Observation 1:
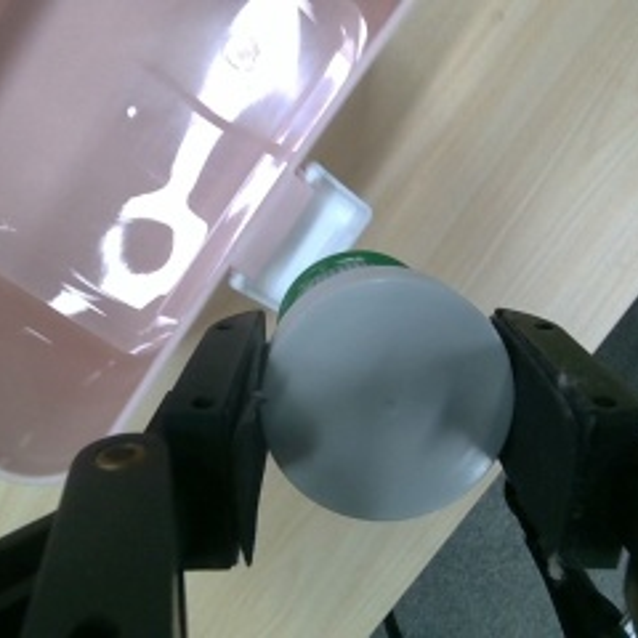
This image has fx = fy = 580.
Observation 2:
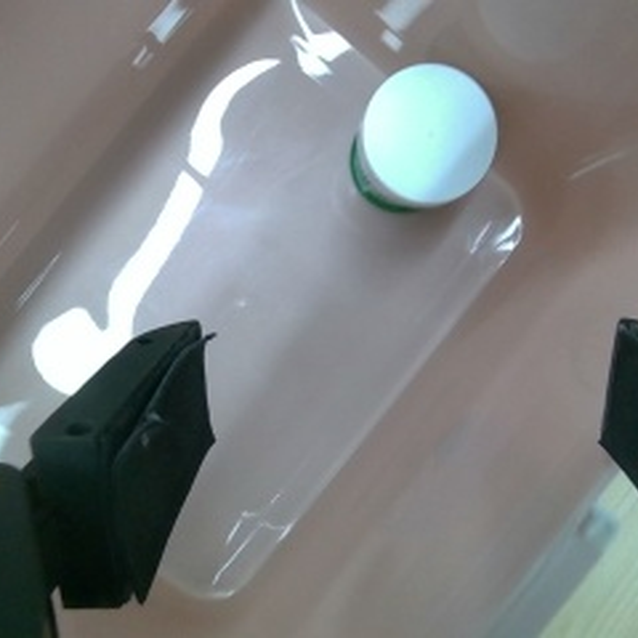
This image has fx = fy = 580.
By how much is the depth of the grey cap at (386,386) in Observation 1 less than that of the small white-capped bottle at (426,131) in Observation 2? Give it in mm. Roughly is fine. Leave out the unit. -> 79
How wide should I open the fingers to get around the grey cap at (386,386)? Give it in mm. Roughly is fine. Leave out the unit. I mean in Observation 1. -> 40
